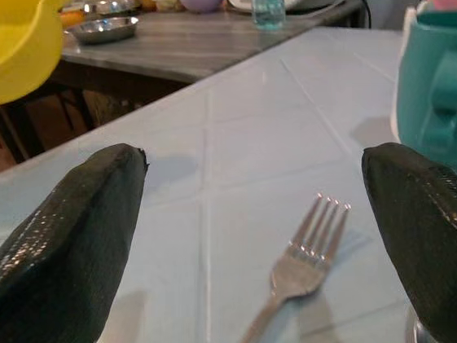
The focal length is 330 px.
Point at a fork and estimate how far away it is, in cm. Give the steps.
Position in the image: (301, 270)
Edges: (277, 262), (318, 287)
Apparent span = sqrt((318 - 277)^2 + (287 - 262)^2) = 48 px
Physical span: about 2.3 cm
Distance = focal length * physical span / apparent span = 330 * 2.3 / 48 = 15.8 cm
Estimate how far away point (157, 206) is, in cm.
21.7
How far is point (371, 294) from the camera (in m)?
0.151
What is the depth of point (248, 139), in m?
0.288
